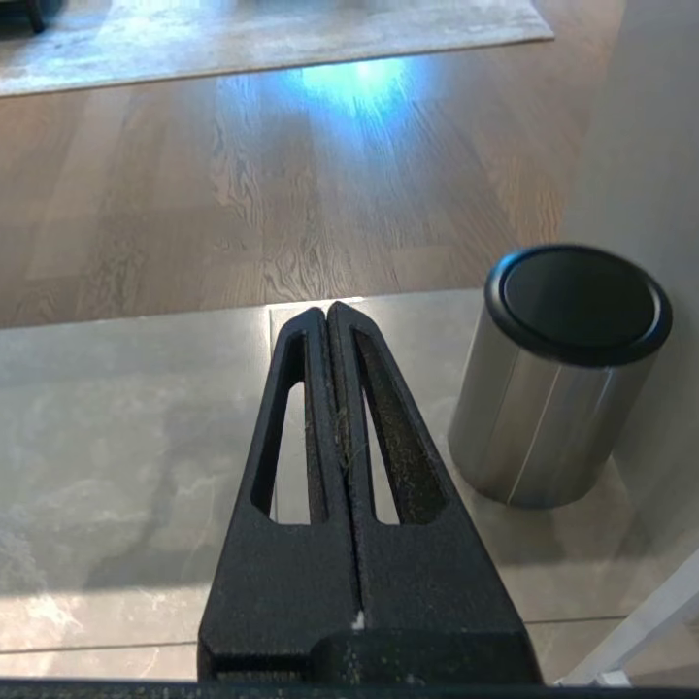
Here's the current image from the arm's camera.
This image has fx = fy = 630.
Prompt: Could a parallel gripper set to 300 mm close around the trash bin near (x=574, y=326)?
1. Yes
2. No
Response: 1

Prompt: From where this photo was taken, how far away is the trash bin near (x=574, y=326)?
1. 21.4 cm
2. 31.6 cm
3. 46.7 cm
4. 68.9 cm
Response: 4

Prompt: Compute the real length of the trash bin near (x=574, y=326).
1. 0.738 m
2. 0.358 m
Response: 2

